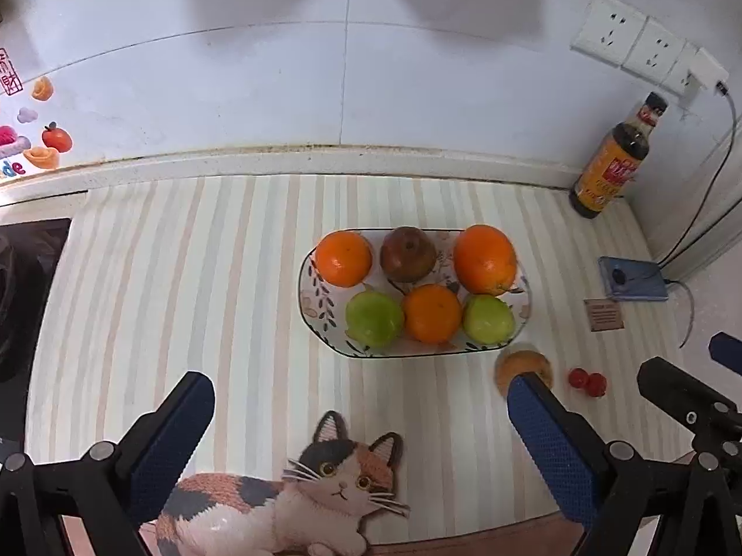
[INFO] less depth (the phone vs the orange located at [485, 255]): The orange.
[INFO] gripper opening for the apple located at [374, 316]: 60 mm.
[INFO] the apple located at [374, 316] camera distance: 353 mm.
